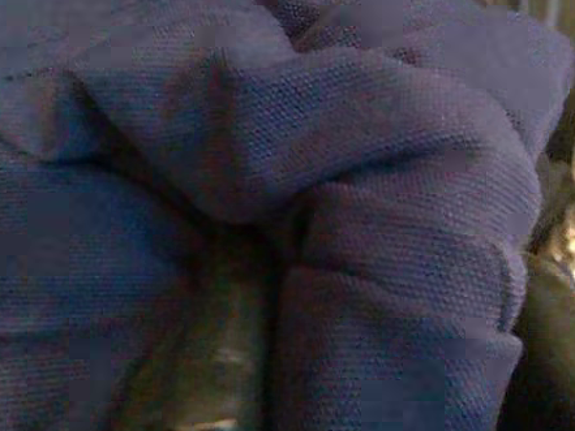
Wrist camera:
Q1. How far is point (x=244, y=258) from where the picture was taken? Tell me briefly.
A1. About 76 mm from the camera.

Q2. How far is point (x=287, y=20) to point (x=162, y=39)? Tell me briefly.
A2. Just about 25 mm.

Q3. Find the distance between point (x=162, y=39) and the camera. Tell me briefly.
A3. 80 mm.

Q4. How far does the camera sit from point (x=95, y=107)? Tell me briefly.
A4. About 85 mm.

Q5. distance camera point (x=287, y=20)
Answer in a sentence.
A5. It's 94 mm away.

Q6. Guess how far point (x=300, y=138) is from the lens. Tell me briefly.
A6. Looks like 68 mm.

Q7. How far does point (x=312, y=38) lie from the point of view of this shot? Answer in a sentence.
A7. It's about 88 mm away.

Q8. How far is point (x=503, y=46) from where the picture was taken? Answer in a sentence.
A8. The depth is 83 mm.

